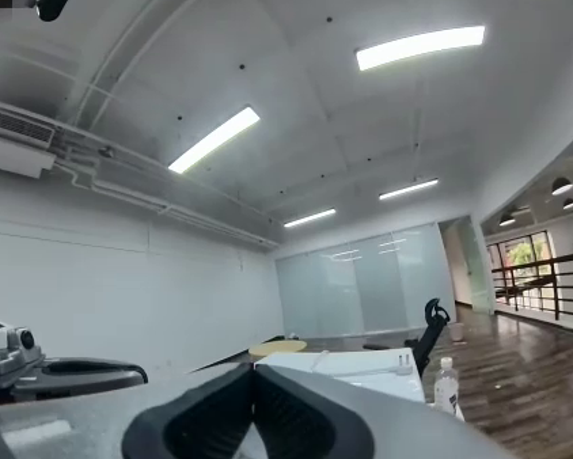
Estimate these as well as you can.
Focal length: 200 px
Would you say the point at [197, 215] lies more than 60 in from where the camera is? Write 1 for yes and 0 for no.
1
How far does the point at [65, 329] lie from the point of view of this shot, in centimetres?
It's roughly 109.3 cm from the lens.
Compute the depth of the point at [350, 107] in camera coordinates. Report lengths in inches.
Somewhere near 84.2 in.
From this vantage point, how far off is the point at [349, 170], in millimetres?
Maybe 3183 mm.
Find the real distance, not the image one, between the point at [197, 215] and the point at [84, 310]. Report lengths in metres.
My estimate is 1.811 m.
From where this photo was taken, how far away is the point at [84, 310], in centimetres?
Roughly 132.0 cm.
